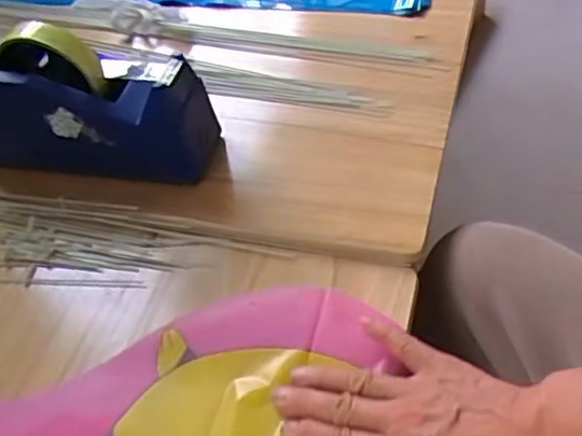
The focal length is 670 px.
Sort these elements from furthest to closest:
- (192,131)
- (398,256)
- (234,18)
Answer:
1. (234,18)
2. (192,131)
3. (398,256)

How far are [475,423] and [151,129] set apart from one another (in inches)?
12.84

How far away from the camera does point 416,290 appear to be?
0.498 metres

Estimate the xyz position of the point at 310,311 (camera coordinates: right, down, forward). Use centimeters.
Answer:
(1.5, 6.6, 48.1)

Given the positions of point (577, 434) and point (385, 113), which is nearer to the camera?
point (577, 434)

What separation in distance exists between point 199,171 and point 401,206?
0.173 meters

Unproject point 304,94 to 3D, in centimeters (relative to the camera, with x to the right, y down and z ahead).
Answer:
(1.3, -11.6, 62.8)

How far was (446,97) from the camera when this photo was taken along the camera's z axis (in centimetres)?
60.6

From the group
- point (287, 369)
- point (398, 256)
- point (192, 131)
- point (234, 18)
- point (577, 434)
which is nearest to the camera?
point (577, 434)

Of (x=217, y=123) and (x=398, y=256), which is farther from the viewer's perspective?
(x=217, y=123)

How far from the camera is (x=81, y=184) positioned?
590 millimetres

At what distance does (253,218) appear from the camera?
54.9cm

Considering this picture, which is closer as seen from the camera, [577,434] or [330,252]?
[577,434]

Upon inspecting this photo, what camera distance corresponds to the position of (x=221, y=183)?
0.576m

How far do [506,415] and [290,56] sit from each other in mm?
422

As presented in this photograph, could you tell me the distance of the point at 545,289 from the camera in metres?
0.482

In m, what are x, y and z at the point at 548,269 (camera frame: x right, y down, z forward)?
(0.193, 0.039, 0.492)

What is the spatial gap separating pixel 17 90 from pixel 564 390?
0.446m

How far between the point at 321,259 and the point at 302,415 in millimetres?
128

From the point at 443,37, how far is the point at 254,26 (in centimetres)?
19.5

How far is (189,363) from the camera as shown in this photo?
0.481 meters

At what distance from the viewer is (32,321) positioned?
0.531m

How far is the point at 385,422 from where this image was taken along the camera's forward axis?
0.401m
